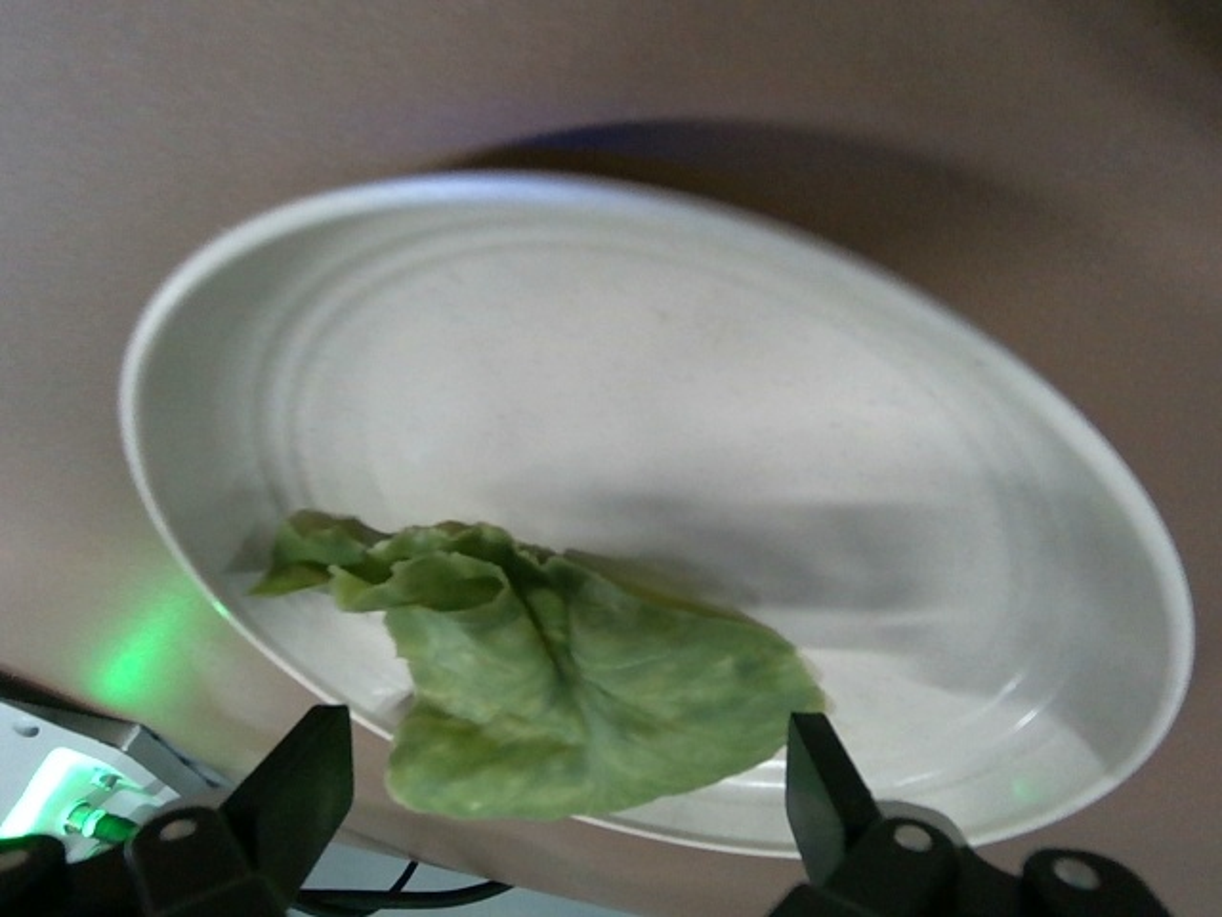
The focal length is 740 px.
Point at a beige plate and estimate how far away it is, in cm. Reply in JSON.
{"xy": [860, 440], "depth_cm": 11.8}
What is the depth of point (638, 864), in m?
0.373
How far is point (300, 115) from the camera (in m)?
0.107
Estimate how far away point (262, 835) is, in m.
0.115
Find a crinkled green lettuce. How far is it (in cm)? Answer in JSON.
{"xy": [554, 669], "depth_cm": 17.7}
